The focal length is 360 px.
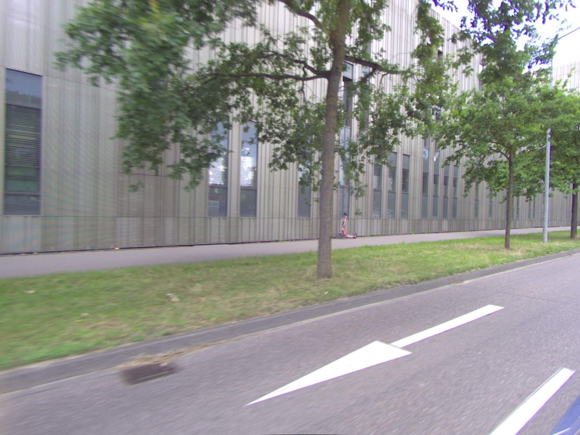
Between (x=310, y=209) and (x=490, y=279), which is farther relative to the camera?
(x=310, y=209)

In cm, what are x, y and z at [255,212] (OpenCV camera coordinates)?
(-137, -20, 1443)

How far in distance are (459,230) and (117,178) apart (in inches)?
870

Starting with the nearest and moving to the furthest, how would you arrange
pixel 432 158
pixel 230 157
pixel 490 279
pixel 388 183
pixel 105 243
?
pixel 490 279 < pixel 105 243 < pixel 230 157 < pixel 388 183 < pixel 432 158

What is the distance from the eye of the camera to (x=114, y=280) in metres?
7.24

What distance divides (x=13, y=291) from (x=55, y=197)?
4.64 metres

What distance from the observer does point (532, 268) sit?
10.1 m

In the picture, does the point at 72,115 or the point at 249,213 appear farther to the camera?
the point at 249,213

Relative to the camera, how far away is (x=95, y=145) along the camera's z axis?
10884 millimetres

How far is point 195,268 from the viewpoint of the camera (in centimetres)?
867

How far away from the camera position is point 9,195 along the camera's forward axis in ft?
32.0

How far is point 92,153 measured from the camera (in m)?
10.8

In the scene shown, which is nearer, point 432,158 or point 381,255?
point 381,255

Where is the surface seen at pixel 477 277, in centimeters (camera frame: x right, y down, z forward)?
(453, 141, 853)

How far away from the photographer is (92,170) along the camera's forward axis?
10830mm

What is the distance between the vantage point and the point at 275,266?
9.46 meters

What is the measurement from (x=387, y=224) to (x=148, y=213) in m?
12.8

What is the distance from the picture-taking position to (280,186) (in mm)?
15111

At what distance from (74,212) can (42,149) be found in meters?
1.80

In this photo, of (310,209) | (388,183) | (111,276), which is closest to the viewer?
(111,276)

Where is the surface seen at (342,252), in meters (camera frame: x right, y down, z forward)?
(1.75, 1.11, 11.91)

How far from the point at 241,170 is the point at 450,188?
16149 millimetres

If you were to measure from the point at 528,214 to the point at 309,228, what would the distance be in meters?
27.7
